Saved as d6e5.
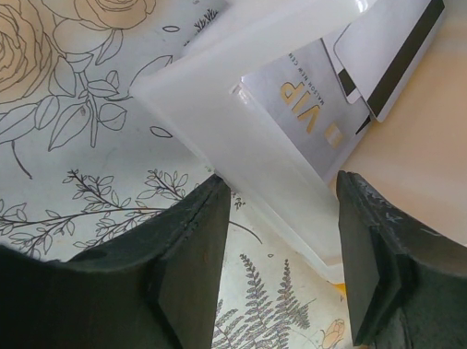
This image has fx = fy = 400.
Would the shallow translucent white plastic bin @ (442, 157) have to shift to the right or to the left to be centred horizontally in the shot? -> left
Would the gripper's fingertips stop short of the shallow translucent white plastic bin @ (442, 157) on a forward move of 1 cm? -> yes
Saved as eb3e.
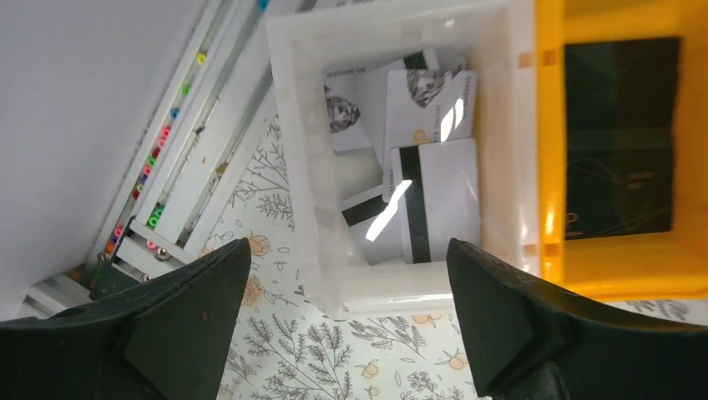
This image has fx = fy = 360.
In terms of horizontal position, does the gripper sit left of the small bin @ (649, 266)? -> yes
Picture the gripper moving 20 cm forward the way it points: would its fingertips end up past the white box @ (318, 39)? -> yes
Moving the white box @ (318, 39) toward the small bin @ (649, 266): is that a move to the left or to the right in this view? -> right
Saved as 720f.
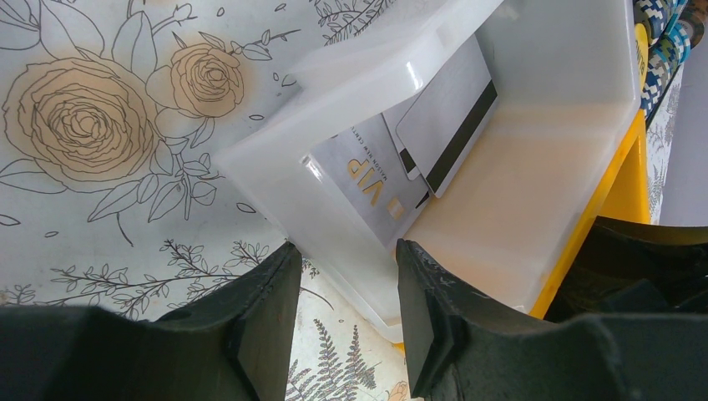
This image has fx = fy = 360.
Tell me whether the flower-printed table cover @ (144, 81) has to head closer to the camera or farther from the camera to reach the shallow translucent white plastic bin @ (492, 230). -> farther
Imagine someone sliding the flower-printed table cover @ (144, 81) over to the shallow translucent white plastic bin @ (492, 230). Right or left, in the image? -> right
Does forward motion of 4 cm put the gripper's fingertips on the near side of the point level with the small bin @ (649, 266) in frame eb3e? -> no
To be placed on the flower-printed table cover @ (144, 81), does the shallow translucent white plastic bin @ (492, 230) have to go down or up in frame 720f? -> up
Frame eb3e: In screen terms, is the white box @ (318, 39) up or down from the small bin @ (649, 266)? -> up
